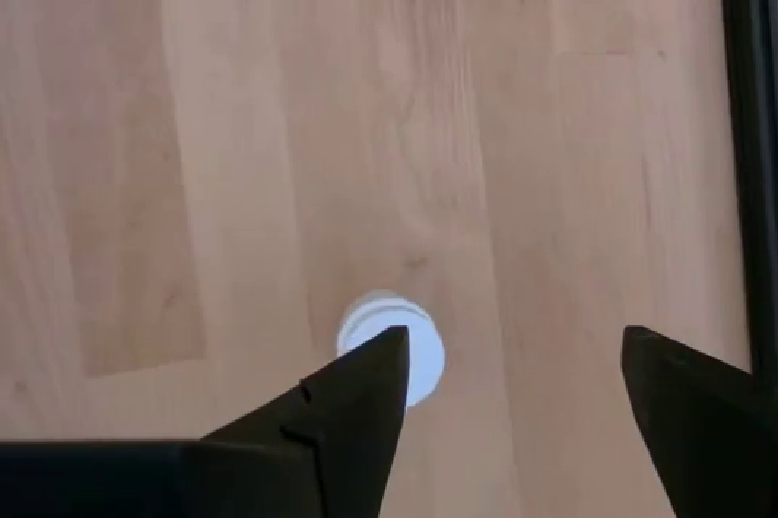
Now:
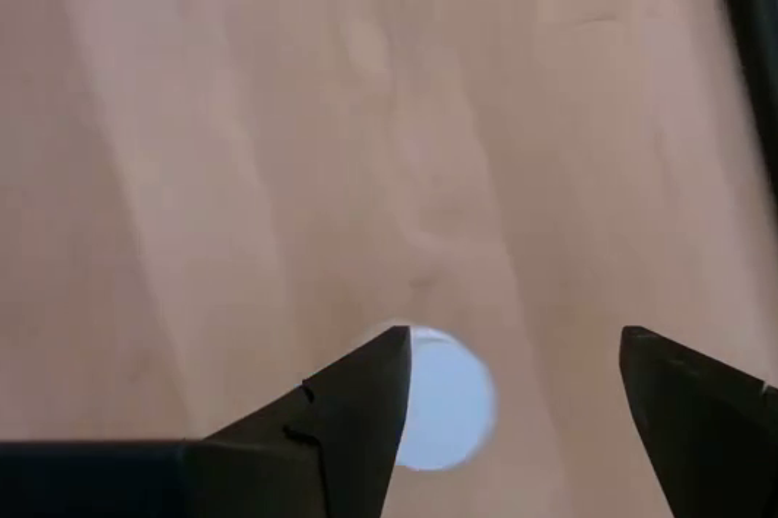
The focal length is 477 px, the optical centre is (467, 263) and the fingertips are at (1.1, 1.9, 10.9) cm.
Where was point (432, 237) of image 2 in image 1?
[427, 225]
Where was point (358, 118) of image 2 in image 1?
[378, 120]
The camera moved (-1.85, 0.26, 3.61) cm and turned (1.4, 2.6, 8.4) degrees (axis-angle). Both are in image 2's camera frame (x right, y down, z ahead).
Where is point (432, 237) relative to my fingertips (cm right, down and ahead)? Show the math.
Same point in image 1: (427, 225)
Lens distortion: small
With the camera's turn undone = (427, 225) rotated by (-1.4, -2.6, -8.4) degrees = (401, 244)
Parallax in x = 401 - 432 = -31 px
Pixels from centre = 401 - 467 = -66 px
Depth = (focal length * move right - pixels from centre * move ahead) / parallax = (477 * (-1.85) - (-66) * 3.61) / (-31) = (-882.45 - (-238.26)) / (-31) = -644.19 / (-31) = 20.8 cm
Right of the camera = (x - centre x) * depth / focal length = (432 - 467) * 20.8 / 477 = -1.5 cm
Down from the camera = (y - centre y) * depth / focal length = (237 - 263) * 20.8 / 477 = -1.1 cm
Offset = (right, down, depth) - fingertips = (-1.5, -1.1, 20.8) - (1.1, 1.9, 10.9) = (-2.6, -3.0, 9.9) cm
Between the fingers? no
